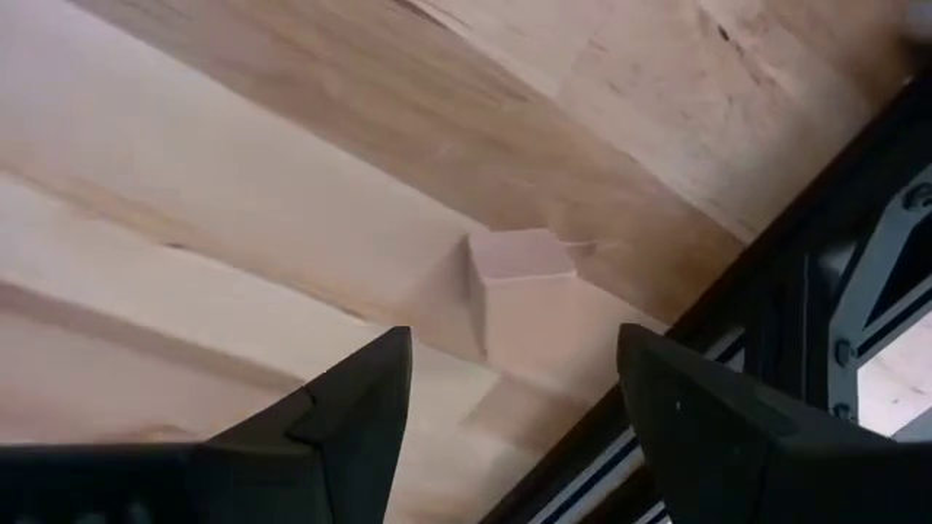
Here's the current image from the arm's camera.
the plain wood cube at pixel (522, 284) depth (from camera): 144 millimeters
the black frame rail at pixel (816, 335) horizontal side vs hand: Right
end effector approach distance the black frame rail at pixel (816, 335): 34 millimeters
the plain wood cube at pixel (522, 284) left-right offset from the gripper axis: Right: 4 millimeters
